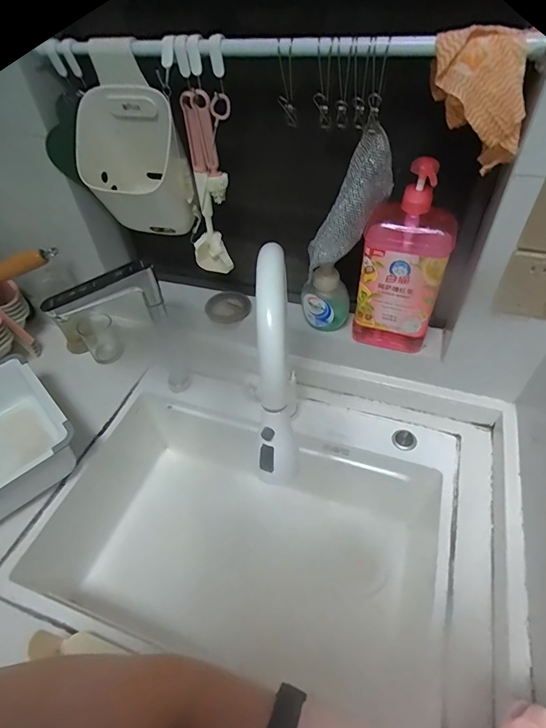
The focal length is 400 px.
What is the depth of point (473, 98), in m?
0.401
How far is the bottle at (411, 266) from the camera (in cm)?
57.8
